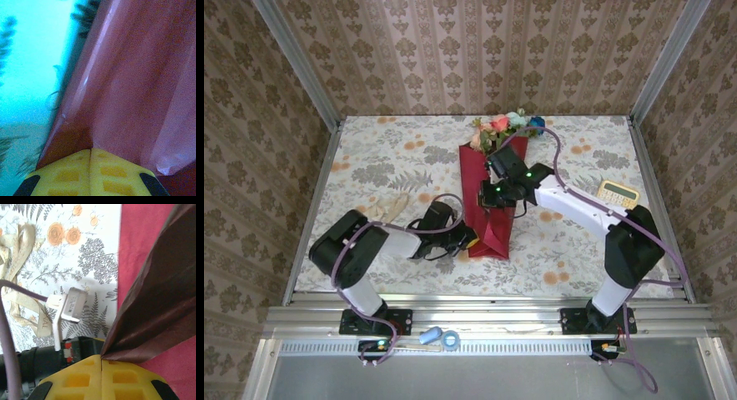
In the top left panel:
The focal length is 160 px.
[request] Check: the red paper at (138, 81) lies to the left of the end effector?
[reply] Nope.
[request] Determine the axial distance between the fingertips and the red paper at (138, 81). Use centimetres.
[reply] Approximately 1.0 cm.
